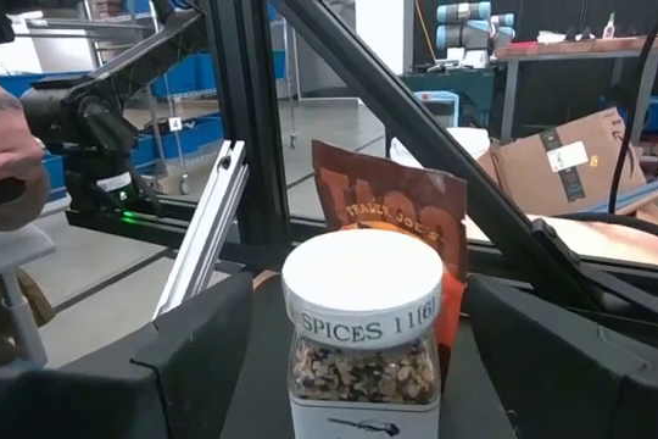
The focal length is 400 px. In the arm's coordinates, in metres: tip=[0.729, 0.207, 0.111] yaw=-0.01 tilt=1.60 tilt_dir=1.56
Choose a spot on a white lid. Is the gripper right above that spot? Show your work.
White lid: at (363, 329)
Spot straight below the gripper: (363, 289)
Offset right in the image ≈ -0.002 m
Offset up in the image ≈ -0.017 m
Image right, in the arm's axes = (cos(yaw), sin(yaw)) = (cos(-0.01), sin(-0.01)) = (1.000, -0.010)
Image up, in the arm's axes = (-sin(yaw), cos(yaw)) = (0.010, 1.000)
Move = offset right × image right + offset up × image up = -0.002 × (1.000, -0.010) + (-0.017) × (0.010, 1.000) = (-0.002, -0.017) m
New position = tip + move = (0.729, 0.207) + (-0.002, -0.017) = (0.727, 0.190) m
Distance to move = √((-0.002)² + (-0.017)²) = 0.017 m
Lined up (within 0.02 m)? 0.017 < 0.02, so yes
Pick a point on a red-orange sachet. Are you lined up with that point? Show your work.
Red-orange sachet: at (395, 204)
Spot straight below the gripper: (363, 289)
Offset right in the image ≈ 0.017 m
Offset up in the image ≈ 0.052 m
Image right, in the arm's axes = (cos(yaw), sin(yaw)) = (cos(-0.01), sin(-0.01)) = (1.000, -0.010)
Image up, in the arm's axes = (-sin(yaw), cos(yaw)) = (0.010, 1.000)
Move = offset right × image right + offset up × image up = 0.017 × (1.000, -0.010) + 0.052 × (0.010, 1.000) = (0.018, 0.052) m
New position = tip + move = (0.729, 0.207) + (0.018, 0.052) = (0.747, 0.259) m
Distance to move = √(0.018² + 0.052²) = 0.055 m
Lined up (within 0.02 m)? 0.055 ≥ 0.02, so no
